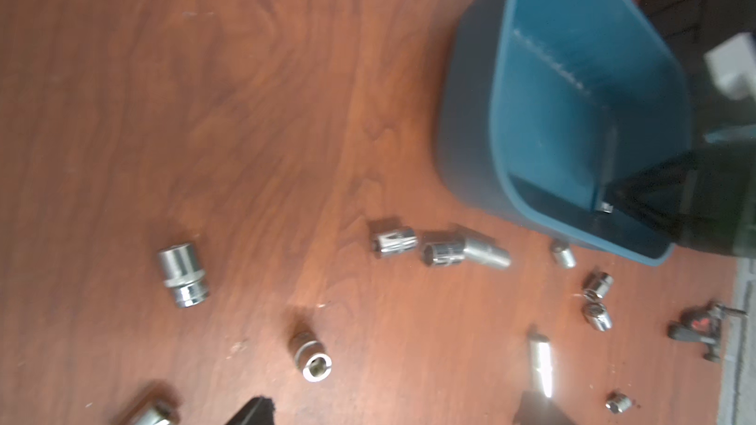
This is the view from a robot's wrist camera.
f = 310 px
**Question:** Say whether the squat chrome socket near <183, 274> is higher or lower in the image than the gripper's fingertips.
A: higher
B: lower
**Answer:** A

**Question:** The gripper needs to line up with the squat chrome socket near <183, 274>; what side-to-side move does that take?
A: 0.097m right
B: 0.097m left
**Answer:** B

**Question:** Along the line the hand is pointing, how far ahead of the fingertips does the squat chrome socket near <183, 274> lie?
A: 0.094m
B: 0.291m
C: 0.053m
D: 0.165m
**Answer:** C

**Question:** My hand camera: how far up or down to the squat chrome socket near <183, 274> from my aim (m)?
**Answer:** 0.005m up.

